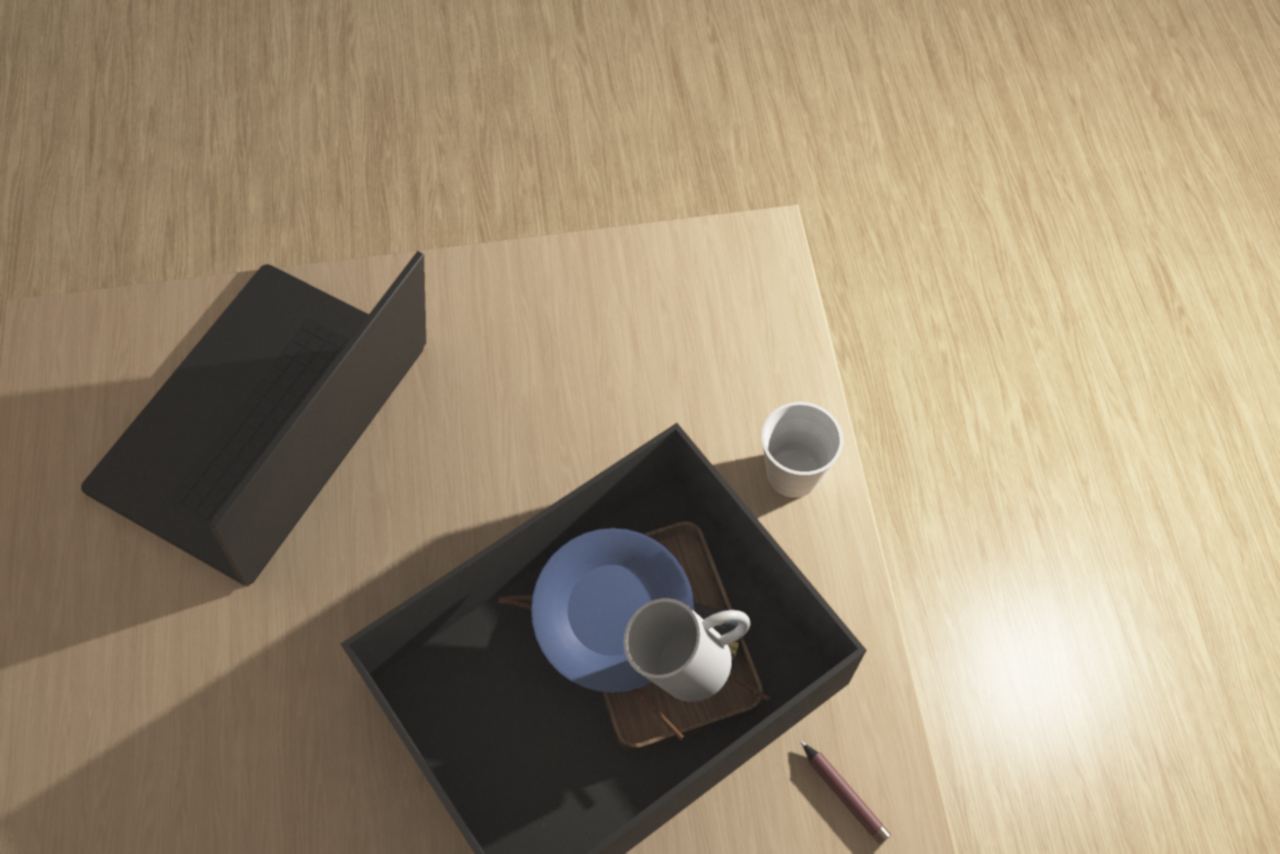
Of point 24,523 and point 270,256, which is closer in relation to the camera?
point 24,523

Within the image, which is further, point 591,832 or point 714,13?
point 714,13

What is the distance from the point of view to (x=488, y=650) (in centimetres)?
132.0

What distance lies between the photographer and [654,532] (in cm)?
134.7

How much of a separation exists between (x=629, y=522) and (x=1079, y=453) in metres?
1.064

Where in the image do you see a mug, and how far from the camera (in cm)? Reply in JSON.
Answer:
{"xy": [673, 643], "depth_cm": 125.2}

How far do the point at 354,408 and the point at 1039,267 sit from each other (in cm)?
142.7

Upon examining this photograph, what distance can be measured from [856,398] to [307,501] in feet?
3.600

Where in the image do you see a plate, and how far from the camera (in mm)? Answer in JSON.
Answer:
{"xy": [601, 603], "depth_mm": 1272}

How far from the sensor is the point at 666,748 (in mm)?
1273

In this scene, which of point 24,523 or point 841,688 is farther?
point 24,523

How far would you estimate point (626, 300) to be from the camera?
151.6cm

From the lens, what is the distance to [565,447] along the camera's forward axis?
142.8 cm

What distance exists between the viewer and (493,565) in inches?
50.30

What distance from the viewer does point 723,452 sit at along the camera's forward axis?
1.424 metres

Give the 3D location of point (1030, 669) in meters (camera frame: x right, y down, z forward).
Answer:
(0.607, 0.377, 1.967)

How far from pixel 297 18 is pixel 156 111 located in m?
0.345

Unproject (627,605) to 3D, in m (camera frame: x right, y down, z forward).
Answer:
(-0.013, 0.179, 1.273)

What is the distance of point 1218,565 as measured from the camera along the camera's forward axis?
6.701ft
